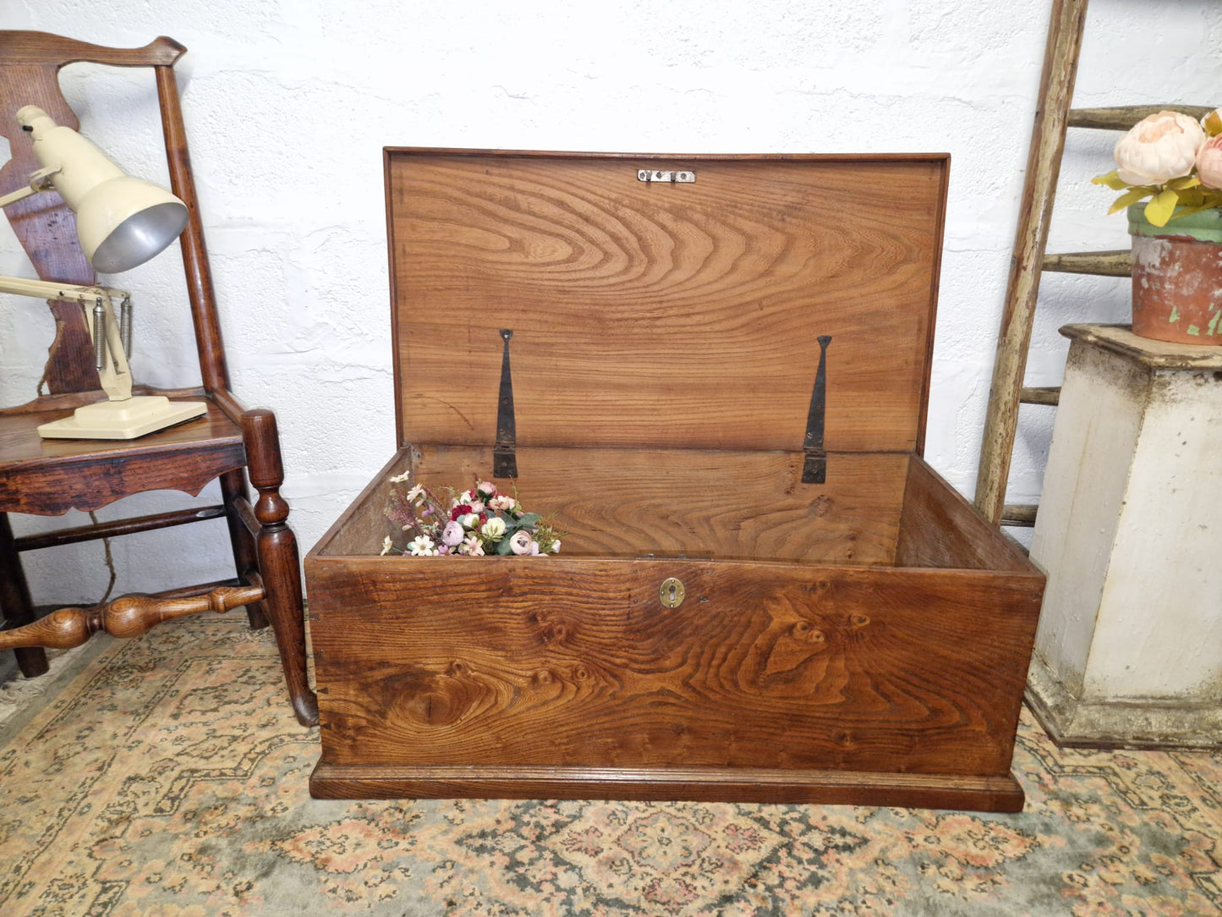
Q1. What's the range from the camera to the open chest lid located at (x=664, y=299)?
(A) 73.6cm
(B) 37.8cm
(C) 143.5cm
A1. C

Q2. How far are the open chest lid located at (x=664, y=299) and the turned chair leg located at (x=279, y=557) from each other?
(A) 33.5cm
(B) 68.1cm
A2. B

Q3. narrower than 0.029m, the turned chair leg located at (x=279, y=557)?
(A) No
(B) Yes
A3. A

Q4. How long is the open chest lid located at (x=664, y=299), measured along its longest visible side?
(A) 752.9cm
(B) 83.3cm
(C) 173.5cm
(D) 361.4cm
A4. B

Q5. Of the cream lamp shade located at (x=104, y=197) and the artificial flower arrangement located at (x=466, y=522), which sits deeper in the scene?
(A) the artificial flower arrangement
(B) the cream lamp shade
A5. A

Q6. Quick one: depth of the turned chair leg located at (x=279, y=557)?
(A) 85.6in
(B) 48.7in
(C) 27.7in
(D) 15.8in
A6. B

